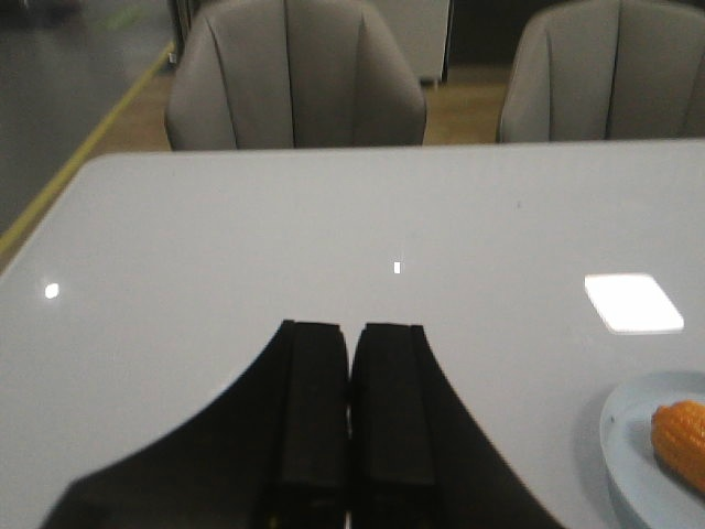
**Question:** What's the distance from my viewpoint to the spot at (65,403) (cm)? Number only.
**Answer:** 45.2

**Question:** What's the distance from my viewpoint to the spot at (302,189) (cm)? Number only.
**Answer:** 76.1

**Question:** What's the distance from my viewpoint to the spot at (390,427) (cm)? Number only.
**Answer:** 8.1

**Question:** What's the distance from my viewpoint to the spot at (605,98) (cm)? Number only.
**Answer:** 102.1

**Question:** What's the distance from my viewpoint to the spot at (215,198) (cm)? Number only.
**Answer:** 73.8

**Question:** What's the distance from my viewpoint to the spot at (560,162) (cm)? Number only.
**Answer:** 82.4

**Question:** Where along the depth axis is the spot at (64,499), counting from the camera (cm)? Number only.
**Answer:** 6.2

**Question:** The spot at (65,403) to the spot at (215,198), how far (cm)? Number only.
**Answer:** 34.8

